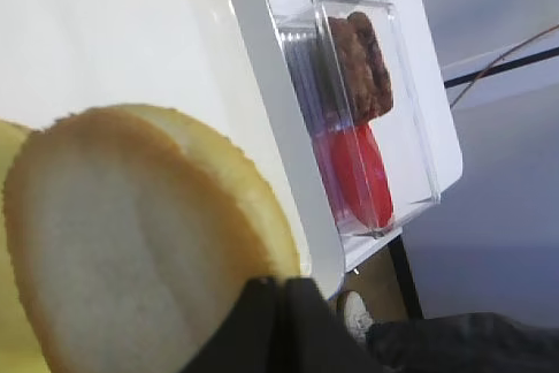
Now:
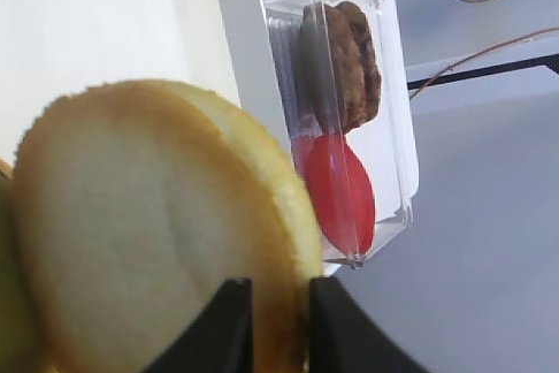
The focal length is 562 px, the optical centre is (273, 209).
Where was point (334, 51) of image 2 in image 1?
[339, 55]
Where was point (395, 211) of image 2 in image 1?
[424, 193]
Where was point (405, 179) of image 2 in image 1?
[433, 163]
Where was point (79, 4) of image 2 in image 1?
[124, 43]
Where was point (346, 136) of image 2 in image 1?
[367, 126]
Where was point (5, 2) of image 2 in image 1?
[69, 49]
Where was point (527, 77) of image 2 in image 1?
out of view
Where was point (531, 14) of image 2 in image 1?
out of view
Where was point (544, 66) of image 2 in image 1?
out of view
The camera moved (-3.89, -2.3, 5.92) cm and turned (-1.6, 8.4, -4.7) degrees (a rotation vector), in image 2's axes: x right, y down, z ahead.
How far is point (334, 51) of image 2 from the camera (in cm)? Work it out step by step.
Match in image 1: (339, 55)
Lens distortion: small
With the camera's turn undone = (339, 55) rotated by (1.6, -8.4, 4.7) degrees = (270, 42)
Disparity in x = 270 - 334 = -64 px
Pixels from centre = 270 - 273 = -3 px
Depth = (focal length × move right - pixels from centre × move ahead) / disparity = (562 × (-3.89) - (-3) × 5.92) / (-64) = (-2186.18 - (-17.76)) / (-64) = -2168.42 / (-64) = 33.9 cm
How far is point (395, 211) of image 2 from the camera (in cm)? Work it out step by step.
Match in image 1: (424, 193)
Lens distortion: small
With the camera's turn undone = (424, 193) rotated by (1.6, -8.4, 4.7) degrees = (340, 187)
Disparity in x = 340 - 395 = -55 px
Pixels from centre = 340 - 273 = 67 px
Depth = (focal length × move right - pixels from centre × move ahead) / disparity = (562 × (-3.89) - 67 × 5.92) / (-55) = (-2186.18 - 396.64) / (-55) = -2582.82 / (-55) = 47.0 cm
